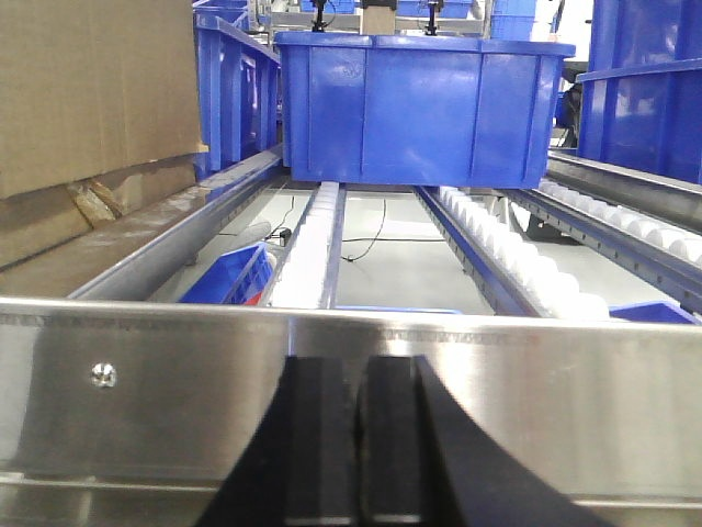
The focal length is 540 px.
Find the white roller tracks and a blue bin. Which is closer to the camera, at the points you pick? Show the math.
White roller tracks: pixel (517, 258), depth ~ 38.9 cm
Blue bin: pixel (418, 99), depth ~ 66.9 cm
Depths: 38.9 < 66.9
Answer: white roller tracks
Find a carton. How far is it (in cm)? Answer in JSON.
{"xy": [88, 99], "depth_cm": 33.6}
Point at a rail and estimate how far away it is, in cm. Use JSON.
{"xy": [165, 384], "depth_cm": 20.5}
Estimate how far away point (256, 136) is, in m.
0.878
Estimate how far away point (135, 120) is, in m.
0.400
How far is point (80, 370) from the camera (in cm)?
20.4
